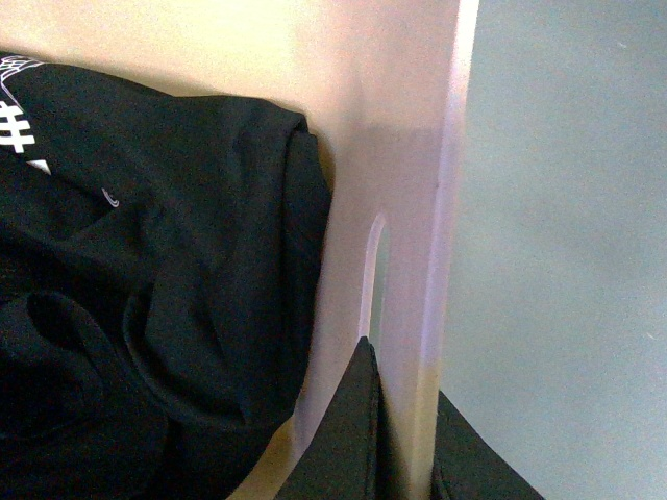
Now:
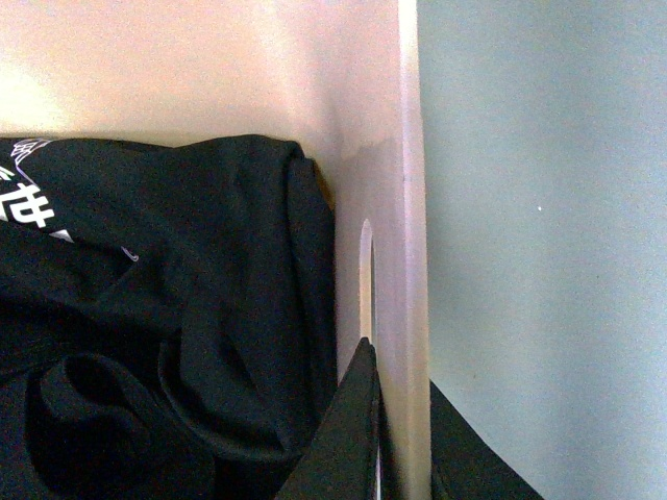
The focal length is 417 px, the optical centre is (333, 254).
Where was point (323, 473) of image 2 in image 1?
on the gripper
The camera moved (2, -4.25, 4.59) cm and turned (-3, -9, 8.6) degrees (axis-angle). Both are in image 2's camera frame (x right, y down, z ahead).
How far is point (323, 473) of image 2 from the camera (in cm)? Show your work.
Same point in image 1: it moves with the camera, so can't triangulate
Depth by eye ≈ 6.1 cm
